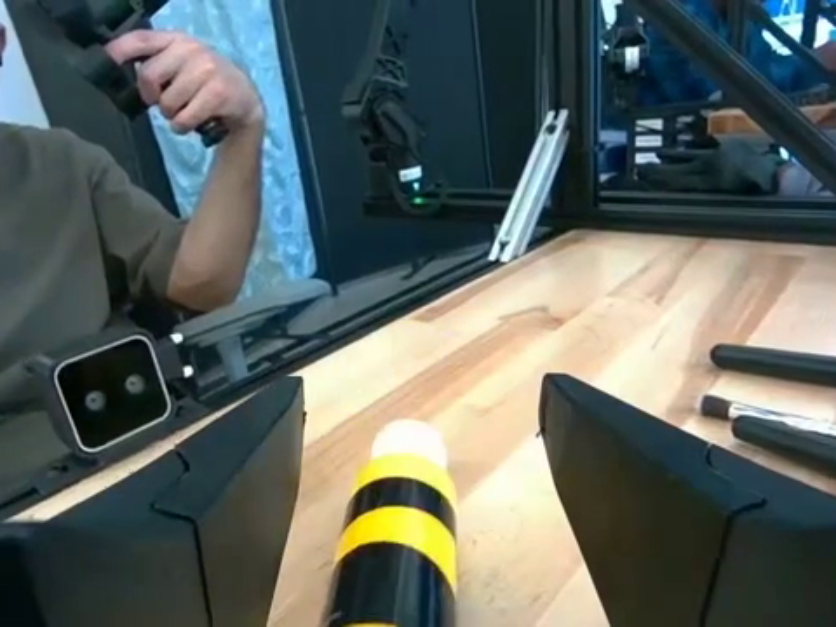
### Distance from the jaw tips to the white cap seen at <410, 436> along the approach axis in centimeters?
6.7 centimeters

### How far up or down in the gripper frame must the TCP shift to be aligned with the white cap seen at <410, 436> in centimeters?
4.9 centimeters down

